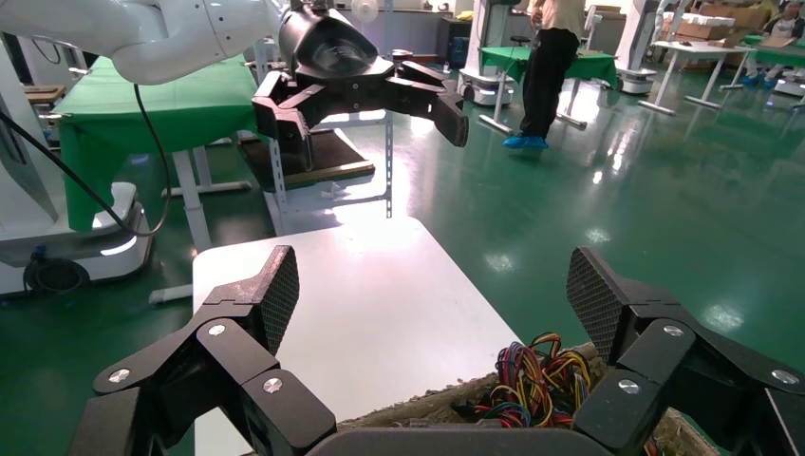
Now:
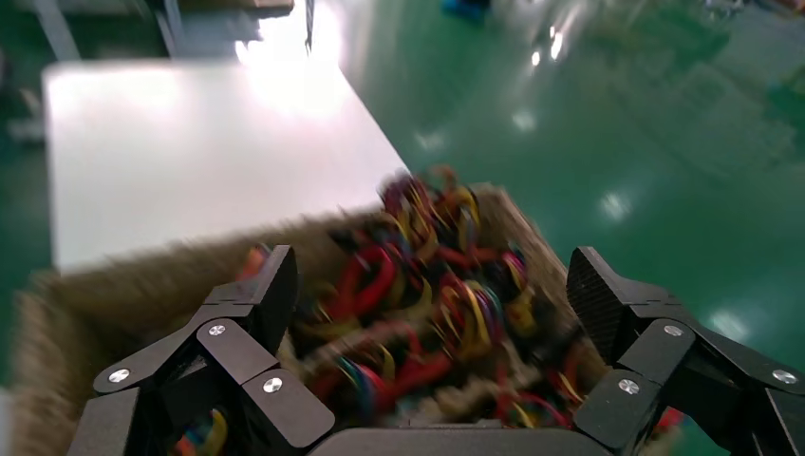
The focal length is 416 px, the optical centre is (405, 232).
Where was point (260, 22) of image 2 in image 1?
[348, 188]
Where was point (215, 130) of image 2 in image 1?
[320, 290]
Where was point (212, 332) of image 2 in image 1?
on the gripper
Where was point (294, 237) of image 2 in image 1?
[415, 404]
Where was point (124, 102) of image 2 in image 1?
[247, 272]
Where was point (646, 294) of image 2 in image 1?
on the gripper
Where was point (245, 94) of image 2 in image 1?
[342, 254]
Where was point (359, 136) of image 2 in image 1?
[445, 282]
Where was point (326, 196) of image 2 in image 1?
[421, 345]
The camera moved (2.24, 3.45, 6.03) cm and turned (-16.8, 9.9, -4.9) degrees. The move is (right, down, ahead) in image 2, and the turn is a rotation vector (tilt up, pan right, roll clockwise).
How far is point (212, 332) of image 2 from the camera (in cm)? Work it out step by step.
Match in image 1: it moves with the camera, so can't triangulate
Depth ≈ 9.6 cm
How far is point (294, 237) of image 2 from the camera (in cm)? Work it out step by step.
Match in image 1: (415, 404)
Lens distortion: small
Corrected for the turn = (415, 404) rotated by (16.8, -9.9, 4.9) degrees = (335, 272)
Disparity in x = 335 − 294 = 41 px
Pixels from centre = 335 − 405 = -70 px
Depth = (focal length × move right − pixels from centre × move ahead) ÷ disparity = (416 × 2.24 − (-70) × 6.03) ÷ 41 = (931.84 − (-422.1)) ÷ 41 = 1353.94 ÷ 41 = 33.0 cm
